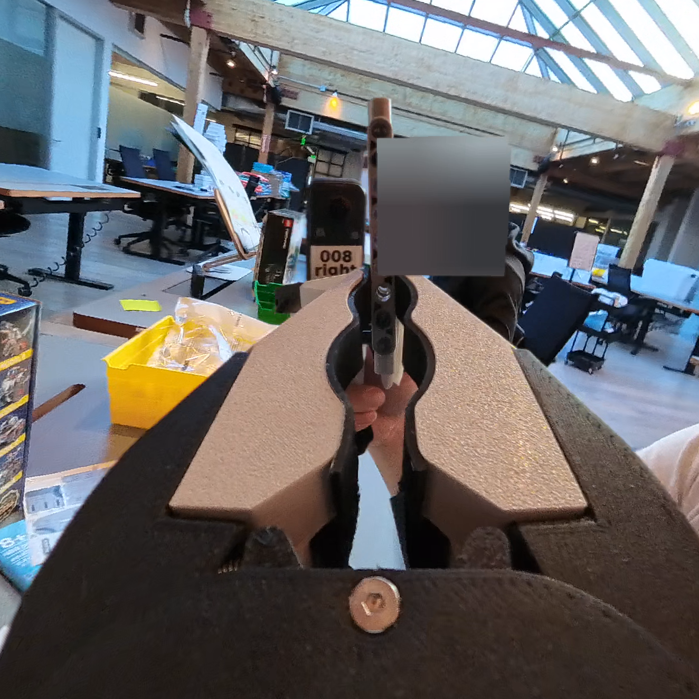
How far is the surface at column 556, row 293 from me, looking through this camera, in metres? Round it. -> The camera is 1.42 metres from the surface at column 556, row 293.
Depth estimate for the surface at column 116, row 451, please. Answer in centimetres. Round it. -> Its depth is about 59 centimetres.
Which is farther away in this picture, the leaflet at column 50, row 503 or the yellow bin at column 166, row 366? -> The yellow bin, I'd say.
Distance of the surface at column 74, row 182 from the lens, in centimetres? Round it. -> Roughly 290 centimetres from the viewpoint.
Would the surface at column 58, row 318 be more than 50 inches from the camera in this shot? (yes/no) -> No
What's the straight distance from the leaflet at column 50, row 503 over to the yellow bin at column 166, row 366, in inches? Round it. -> Roughly 9 inches in a straight line.
